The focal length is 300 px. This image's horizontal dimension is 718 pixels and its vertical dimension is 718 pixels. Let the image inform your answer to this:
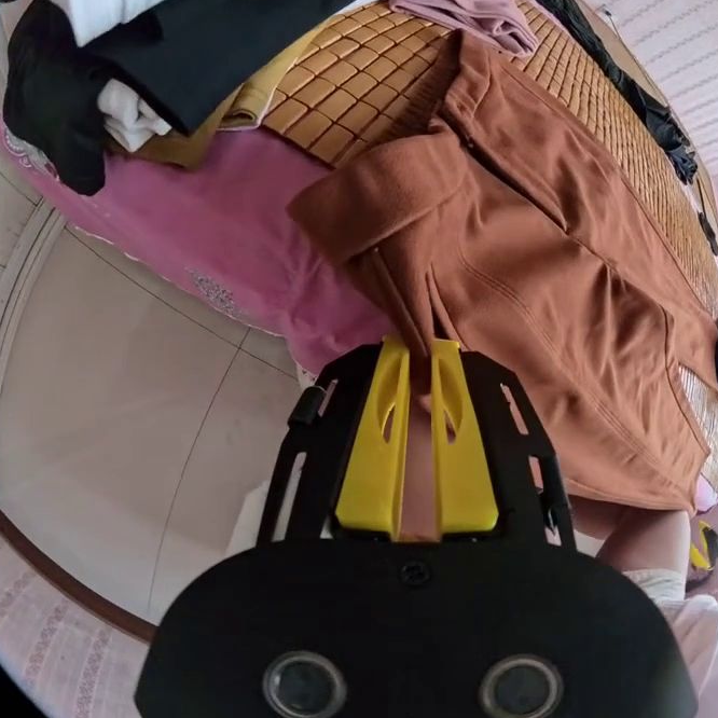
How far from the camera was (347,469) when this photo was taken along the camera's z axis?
7.5 centimetres

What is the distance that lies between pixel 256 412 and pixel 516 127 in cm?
83.5

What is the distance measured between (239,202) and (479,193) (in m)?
0.234

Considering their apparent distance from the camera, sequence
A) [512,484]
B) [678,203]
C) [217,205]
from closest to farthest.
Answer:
[512,484], [217,205], [678,203]

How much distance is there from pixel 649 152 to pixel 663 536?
110.6cm

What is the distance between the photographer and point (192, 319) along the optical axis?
767 mm

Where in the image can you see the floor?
(121, 412)

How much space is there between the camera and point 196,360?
2.521 ft

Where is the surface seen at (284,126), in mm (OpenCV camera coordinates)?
(-83, -213, 234)

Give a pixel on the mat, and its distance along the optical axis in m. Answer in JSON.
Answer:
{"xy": [358, 78], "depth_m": 0.252}

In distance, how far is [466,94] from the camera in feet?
0.838

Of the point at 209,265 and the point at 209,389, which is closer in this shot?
the point at 209,265

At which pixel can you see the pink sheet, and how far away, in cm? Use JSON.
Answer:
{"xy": [218, 228], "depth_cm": 24.3}

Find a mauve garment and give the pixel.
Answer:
(466, 12)

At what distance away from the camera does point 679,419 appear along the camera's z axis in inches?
16.53

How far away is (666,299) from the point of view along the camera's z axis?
17.19 inches

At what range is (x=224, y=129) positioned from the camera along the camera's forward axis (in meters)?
0.222

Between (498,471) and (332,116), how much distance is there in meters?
0.328

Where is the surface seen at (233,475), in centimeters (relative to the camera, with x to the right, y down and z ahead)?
(-35.3, 31.8, 78.3)

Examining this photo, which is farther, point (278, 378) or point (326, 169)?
point (278, 378)

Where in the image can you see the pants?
(541,260)

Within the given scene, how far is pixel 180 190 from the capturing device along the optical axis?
0.733 ft
